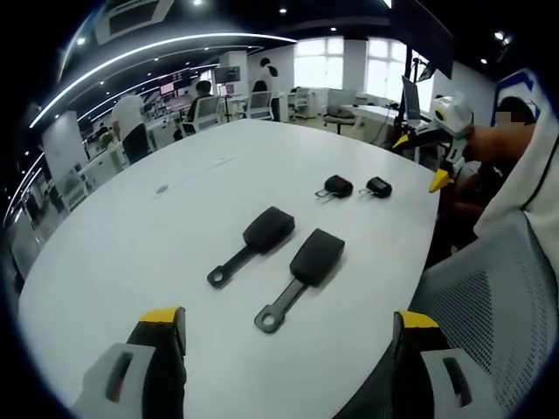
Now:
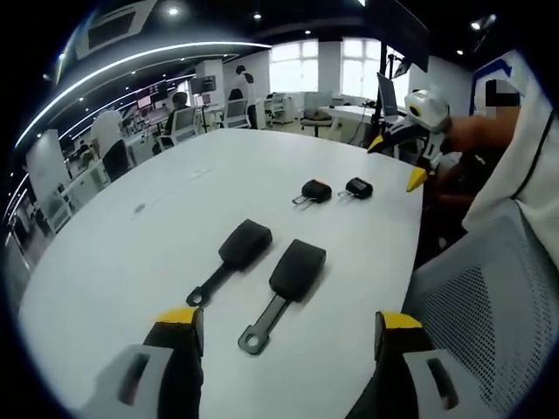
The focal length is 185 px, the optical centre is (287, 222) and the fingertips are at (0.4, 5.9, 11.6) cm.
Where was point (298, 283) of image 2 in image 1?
[317, 269]
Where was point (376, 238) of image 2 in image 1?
[392, 236]
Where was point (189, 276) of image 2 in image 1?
[209, 258]
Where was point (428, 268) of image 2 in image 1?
[438, 269]
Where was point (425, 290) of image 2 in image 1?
[433, 290]
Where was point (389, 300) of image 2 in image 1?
[401, 298]
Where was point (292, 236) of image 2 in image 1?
[314, 225]
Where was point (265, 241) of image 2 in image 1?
[288, 228]
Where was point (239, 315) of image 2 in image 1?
[258, 294]
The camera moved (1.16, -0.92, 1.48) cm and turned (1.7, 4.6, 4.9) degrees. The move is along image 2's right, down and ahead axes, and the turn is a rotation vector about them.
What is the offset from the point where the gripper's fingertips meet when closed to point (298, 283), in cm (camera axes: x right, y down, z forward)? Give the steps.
Match in image 1: (317, 269)
Lens distortion: too large to triangulate
Depth ~ 20.5 cm
Right of the camera ~ 1.2 cm
Down from the camera ~ 7.0 cm
From the fingertips = (right, down, depth) - fingertips = (1.2, 7.0, 20.5) - (0.4, 5.9, 11.6) = (0.8, 1.1, 8.9) cm
Between the fingers? no
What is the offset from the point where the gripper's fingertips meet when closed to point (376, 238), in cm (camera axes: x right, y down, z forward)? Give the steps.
Match in image 1: (392, 236)
Lens distortion: too large to triangulate
Depth ~ 27.8 cm
Right of the camera ~ 14.5 cm
Down from the camera ~ 2.6 cm
From the fingertips = (right, down, depth) - fingertips = (14.5, 2.6, 27.8) - (0.4, 5.9, 11.6) = (14.1, -3.3, 16.2) cm
Between the fingers? no
